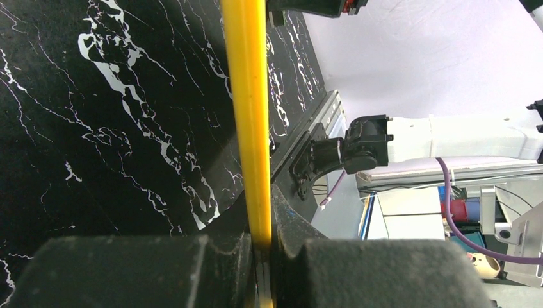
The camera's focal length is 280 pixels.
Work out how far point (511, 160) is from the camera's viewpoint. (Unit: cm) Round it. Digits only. 67
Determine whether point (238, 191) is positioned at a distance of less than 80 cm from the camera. Yes
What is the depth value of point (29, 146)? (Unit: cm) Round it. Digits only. 17
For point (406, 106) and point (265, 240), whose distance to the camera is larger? point (406, 106)
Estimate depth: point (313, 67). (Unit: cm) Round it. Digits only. 65
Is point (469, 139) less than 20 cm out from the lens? No
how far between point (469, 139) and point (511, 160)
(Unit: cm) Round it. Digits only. 41
